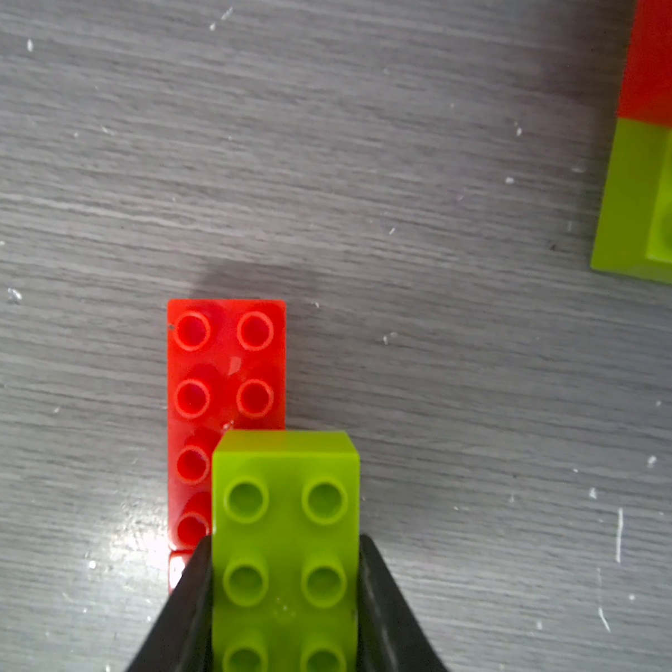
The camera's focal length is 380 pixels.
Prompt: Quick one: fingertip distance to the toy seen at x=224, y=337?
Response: Distance is 0.054 m.

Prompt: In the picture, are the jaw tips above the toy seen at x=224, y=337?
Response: No.

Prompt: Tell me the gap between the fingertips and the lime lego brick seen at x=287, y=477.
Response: The gap is 0.032 m.

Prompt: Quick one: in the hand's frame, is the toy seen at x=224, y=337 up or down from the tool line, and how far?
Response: It's 0.044 m up in the gripper's frame.

